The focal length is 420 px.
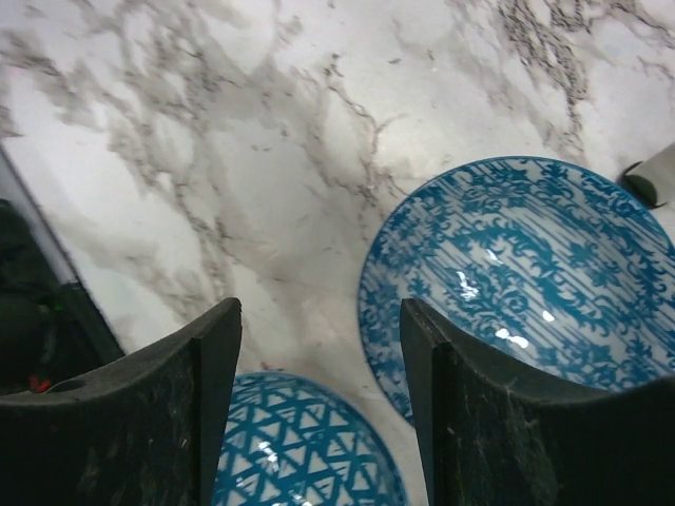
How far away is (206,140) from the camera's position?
26.1 cm

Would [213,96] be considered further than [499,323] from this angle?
Yes

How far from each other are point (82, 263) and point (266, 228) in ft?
0.448

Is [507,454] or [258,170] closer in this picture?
[507,454]

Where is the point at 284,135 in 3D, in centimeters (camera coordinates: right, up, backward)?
(-3.3, 7.1, -24.7)

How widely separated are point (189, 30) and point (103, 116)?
0.274ft

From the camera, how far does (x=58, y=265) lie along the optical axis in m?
0.284

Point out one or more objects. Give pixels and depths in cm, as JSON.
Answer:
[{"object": "scroll-patterned blue bowl", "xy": [527, 286], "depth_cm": 19.7}, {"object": "triangle-patterned blue bowl", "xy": [301, 448], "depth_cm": 22.1}]

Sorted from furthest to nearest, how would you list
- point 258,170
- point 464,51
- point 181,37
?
1. point 181,37
2. point 258,170
3. point 464,51

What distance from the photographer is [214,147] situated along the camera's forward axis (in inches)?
10.20

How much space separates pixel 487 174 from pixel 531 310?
0.240ft

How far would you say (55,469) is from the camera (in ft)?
0.179

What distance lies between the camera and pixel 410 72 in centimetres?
23.1

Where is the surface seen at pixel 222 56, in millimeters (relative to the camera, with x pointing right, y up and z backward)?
(-75, 126, -263)

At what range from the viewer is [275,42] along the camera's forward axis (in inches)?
9.98

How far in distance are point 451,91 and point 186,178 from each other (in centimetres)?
16.8

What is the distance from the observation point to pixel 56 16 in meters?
0.302

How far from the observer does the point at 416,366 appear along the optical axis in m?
0.122
